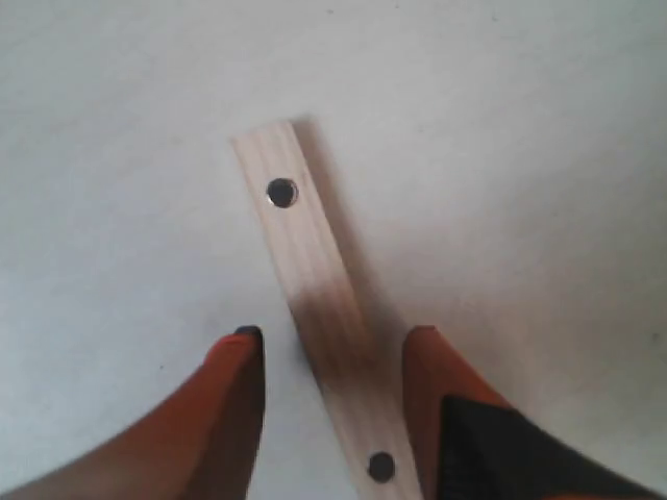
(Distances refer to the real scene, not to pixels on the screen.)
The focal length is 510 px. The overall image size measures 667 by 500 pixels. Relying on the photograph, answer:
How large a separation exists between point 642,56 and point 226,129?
4.58 inches

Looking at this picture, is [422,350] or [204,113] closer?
[422,350]

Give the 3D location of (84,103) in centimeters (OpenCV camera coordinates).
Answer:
(-6.6, -3.3, 13.8)

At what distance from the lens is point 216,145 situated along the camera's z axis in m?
0.138

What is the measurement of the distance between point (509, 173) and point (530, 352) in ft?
0.160

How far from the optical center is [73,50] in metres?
0.138

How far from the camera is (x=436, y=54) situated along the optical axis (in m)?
0.141

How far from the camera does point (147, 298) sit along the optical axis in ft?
0.448

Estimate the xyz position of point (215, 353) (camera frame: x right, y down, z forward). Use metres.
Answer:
(-0.023, 0.025, 0.100)

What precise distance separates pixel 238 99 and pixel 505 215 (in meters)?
0.079

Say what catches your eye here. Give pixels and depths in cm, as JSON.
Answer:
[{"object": "holed stick", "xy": [314, 302], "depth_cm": 13.1}, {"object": "worktop", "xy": [126, 126], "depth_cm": 13.8}]

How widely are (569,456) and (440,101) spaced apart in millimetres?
97

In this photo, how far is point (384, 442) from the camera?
130mm

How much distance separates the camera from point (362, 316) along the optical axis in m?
0.131

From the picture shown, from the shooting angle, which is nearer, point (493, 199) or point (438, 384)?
point (438, 384)

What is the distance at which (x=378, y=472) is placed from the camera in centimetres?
13.0

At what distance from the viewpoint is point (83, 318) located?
0.446ft

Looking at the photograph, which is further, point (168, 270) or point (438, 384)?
point (168, 270)
